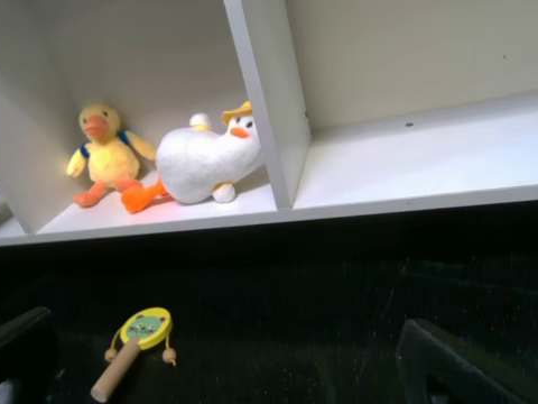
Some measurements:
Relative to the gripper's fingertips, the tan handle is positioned 100 mm left, 192 mm down and 128 mm forward.
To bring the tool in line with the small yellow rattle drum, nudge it left.
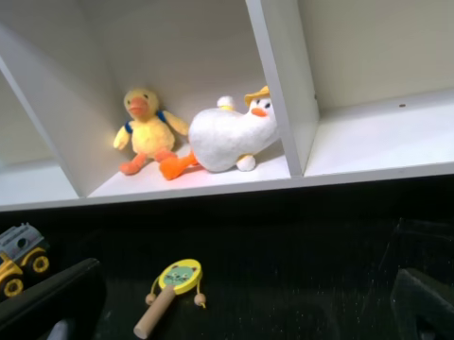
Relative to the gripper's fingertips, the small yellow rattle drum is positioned 84 mm left, 191 mm down and 171 mm forward.
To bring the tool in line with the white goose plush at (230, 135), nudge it left.
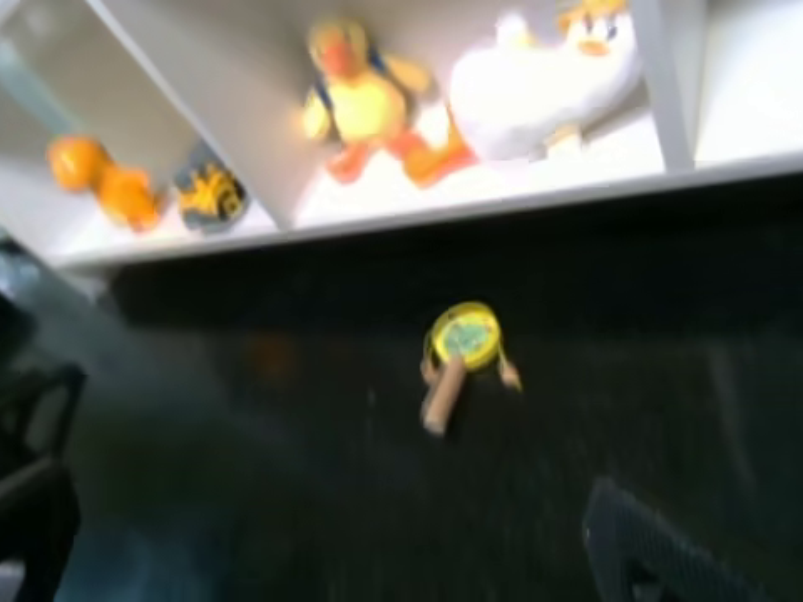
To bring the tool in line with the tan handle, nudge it right.
